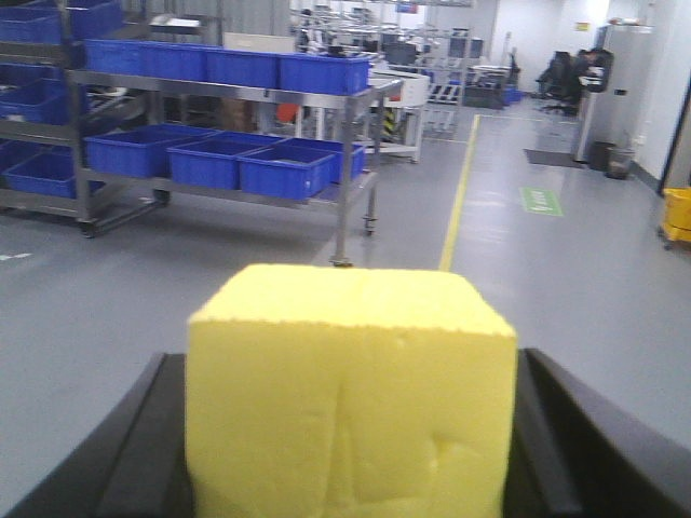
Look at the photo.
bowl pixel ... no bowl visible
